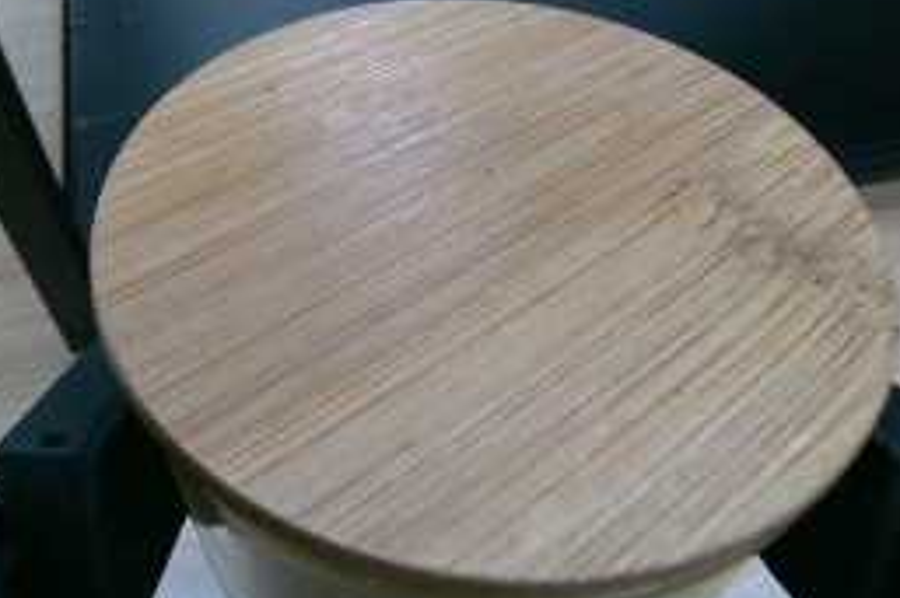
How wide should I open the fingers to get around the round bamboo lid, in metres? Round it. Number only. 0.07
